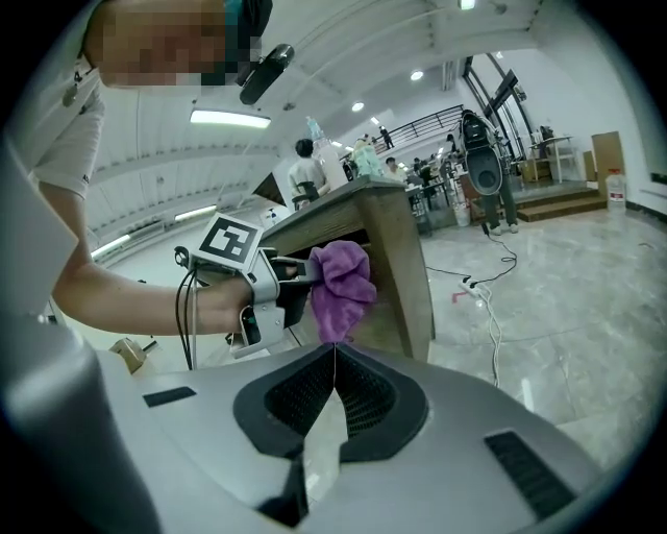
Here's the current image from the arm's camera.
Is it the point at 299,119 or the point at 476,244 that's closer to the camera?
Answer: point at 476,244
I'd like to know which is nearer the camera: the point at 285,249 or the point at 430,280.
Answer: point at 285,249
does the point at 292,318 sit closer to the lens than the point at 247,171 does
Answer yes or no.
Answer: yes
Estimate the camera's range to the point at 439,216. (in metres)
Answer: 2.3
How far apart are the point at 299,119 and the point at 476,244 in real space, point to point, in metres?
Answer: 3.5
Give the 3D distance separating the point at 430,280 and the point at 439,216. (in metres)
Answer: 1.7
